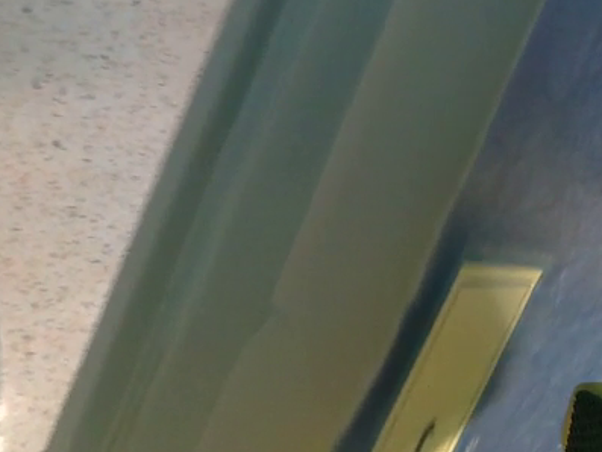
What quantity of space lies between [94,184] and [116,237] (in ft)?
0.111

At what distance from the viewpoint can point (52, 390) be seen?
0.996 ft

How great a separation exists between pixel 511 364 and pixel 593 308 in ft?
0.094

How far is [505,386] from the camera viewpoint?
0.309 feet

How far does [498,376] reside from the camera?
8.9 cm

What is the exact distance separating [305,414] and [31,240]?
263 mm

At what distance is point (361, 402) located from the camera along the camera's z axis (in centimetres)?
6.6

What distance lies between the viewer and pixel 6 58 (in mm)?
270

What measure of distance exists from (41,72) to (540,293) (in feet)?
0.900

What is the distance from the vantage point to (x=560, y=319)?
9.8 cm

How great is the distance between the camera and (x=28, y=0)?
27.8cm

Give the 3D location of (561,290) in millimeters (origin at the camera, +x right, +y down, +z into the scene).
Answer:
(40, 10, 93)

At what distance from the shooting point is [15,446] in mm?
288

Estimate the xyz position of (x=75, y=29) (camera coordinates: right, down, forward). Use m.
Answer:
(-0.120, -0.105, 0.302)

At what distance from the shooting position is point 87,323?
32.0cm

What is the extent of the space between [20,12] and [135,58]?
75 millimetres

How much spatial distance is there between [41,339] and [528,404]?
25.6 cm

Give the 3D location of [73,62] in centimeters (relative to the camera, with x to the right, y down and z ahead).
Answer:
(-12.1, -8.7, 30.3)
